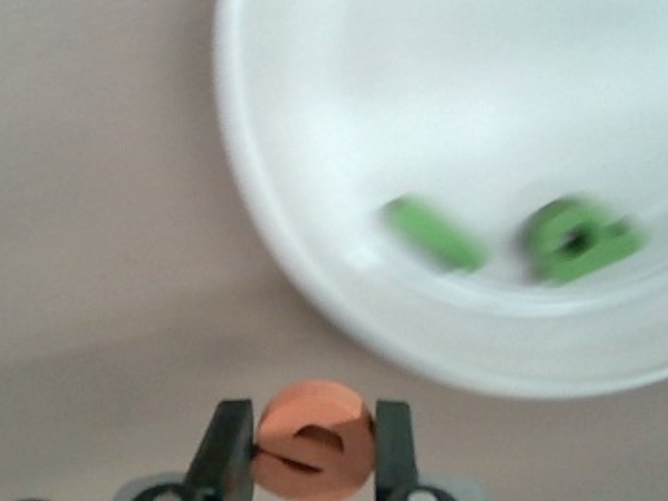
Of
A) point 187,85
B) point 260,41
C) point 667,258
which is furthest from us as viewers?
point 667,258

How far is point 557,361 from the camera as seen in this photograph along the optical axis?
0.227 meters

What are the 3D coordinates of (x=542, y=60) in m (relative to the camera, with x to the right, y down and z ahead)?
(0.060, -0.054, 0.206)

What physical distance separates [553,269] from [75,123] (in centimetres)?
14.6

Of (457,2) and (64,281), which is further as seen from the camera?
(64,281)

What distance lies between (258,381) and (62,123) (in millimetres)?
99

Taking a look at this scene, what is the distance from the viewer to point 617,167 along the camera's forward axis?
0.219 m

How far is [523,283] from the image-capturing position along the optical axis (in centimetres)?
22.9

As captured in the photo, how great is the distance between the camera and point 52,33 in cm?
19.8

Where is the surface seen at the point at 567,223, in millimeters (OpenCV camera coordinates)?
(70, -8, 219)

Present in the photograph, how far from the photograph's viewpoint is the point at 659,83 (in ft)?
0.689

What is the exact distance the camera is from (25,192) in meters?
0.214

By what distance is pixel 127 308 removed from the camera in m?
0.229

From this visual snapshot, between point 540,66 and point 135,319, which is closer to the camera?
point 540,66

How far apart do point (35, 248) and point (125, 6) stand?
0.075 m

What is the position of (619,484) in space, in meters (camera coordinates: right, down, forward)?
(0.101, 0.083, 0.268)

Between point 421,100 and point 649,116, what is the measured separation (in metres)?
0.069

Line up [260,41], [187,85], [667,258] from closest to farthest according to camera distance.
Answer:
[260,41] → [187,85] → [667,258]

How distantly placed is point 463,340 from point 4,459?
0.491ft

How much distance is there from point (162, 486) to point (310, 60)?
117 mm

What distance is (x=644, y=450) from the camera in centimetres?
26.3

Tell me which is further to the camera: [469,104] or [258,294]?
[258,294]

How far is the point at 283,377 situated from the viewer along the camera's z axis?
0.794 ft
